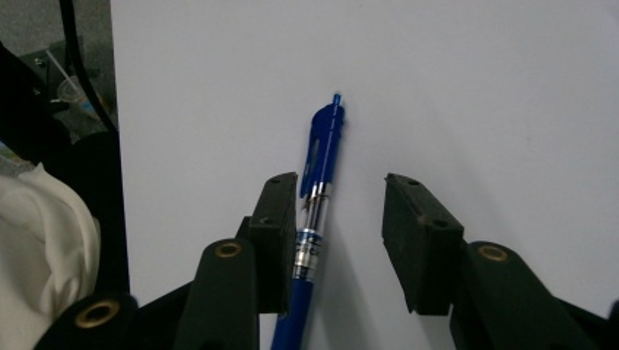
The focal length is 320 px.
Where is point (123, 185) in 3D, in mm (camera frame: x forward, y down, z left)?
(159, 6, 94)

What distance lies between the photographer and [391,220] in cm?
9.9

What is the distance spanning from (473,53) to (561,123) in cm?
5.9

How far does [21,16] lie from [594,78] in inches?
68.92

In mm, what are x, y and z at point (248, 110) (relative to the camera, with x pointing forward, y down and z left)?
(174, -36, 33)

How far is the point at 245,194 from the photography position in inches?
6.04

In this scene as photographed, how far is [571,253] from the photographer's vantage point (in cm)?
13.2

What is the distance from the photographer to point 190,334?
4.8cm

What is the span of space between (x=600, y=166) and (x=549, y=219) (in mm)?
39

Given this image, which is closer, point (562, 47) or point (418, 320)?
point (418, 320)

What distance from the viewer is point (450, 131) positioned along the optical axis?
0.16 m

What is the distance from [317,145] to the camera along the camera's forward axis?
0.498 ft

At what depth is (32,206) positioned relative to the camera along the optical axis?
238mm

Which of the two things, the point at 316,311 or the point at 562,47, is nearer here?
the point at 316,311

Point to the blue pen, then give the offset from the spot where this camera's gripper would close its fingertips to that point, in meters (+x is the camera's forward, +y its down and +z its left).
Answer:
[314,197], offset (0.028, 0.004, 0.006)

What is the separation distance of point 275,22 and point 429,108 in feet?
0.37

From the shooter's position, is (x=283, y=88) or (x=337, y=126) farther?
(x=283, y=88)

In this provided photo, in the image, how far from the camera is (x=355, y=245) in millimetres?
139
